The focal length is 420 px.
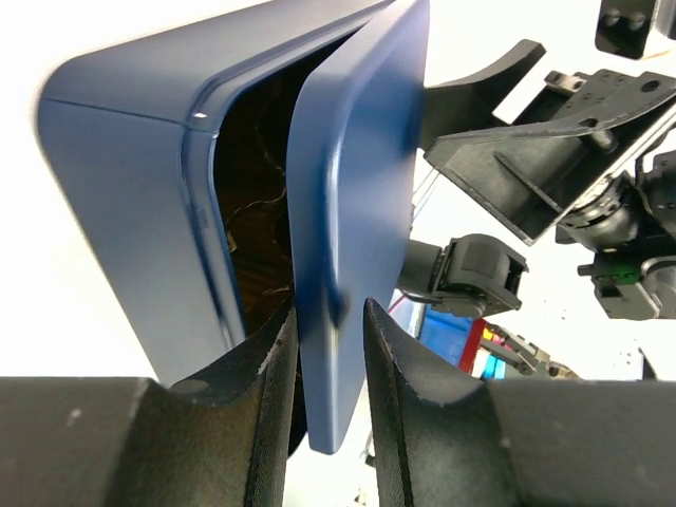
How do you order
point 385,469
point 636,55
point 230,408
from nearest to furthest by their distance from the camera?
point 230,408
point 385,469
point 636,55

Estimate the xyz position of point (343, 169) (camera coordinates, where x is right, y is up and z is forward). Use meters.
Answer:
(0.001, 0.023, 0.111)

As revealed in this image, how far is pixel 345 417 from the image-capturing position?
18.4 centimetres

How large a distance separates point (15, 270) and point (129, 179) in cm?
4.3

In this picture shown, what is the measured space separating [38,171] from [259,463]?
105 millimetres

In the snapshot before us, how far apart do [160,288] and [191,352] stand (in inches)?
1.32

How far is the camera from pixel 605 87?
0.232m

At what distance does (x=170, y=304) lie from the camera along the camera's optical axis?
147 millimetres

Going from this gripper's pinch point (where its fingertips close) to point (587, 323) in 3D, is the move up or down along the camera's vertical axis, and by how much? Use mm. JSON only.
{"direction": "down", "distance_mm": 59}

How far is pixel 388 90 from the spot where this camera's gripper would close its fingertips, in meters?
0.081

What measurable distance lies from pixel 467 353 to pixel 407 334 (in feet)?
2.207

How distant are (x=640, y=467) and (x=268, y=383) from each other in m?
0.062

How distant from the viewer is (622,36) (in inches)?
9.85

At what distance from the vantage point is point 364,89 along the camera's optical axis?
11.8 centimetres

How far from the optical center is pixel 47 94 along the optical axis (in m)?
0.112

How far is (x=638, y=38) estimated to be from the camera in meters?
0.242

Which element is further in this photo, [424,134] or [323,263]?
[424,134]

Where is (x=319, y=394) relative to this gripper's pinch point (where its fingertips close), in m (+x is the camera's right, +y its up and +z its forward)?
(-0.004, -0.033, 0.005)

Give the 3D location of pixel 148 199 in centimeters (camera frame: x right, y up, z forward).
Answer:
(-5.4, 1.6, 11.7)

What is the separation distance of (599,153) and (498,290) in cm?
23.2

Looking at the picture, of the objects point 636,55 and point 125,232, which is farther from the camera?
point 636,55

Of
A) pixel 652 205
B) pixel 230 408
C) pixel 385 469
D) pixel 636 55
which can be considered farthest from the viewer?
pixel 652 205

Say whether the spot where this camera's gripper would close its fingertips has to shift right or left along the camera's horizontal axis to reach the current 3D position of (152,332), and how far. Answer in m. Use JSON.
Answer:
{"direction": "left", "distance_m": 0.071}

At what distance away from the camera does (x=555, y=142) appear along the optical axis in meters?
0.210

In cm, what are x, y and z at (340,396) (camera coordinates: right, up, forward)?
(0.1, -5.6, 16.4)

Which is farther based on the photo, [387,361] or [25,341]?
[25,341]

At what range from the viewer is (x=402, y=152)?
21.8 centimetres
